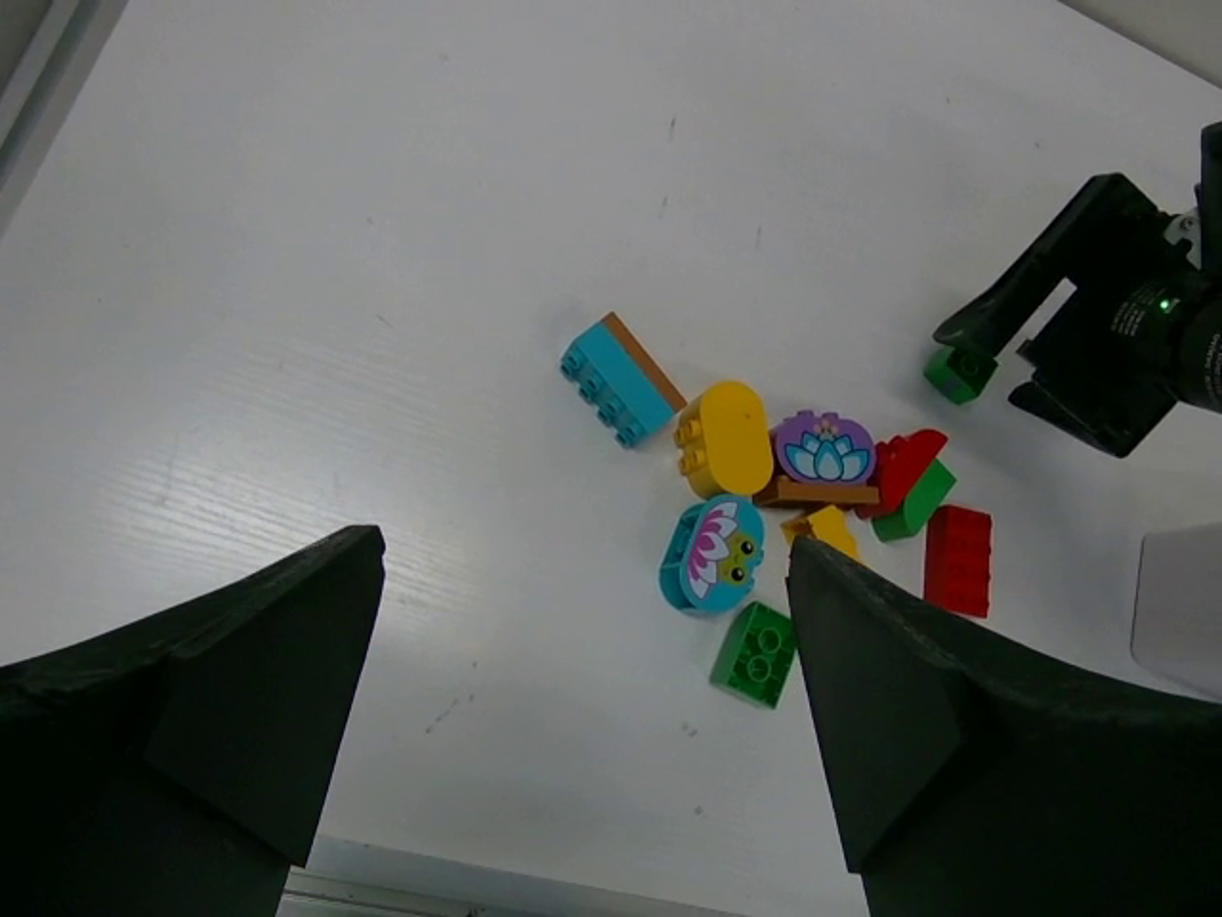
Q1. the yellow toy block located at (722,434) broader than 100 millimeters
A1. Nope

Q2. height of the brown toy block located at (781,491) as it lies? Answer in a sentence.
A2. I'd say 32 millimeters.

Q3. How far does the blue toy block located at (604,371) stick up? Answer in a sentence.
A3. Its top is 31 millimeters up.

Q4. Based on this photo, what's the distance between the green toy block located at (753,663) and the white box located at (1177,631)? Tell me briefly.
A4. Somewhere around 284 millimeters.

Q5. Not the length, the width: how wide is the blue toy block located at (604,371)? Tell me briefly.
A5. About 31 millimeters.

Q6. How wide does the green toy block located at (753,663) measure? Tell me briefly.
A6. Best guess: 38 millimeters.

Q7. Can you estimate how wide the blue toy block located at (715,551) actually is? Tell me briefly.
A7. Looks like 46 millimeters.

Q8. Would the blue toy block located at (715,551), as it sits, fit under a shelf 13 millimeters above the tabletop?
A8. Nope

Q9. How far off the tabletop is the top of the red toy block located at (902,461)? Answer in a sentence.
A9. It reaches 33 millimeters.

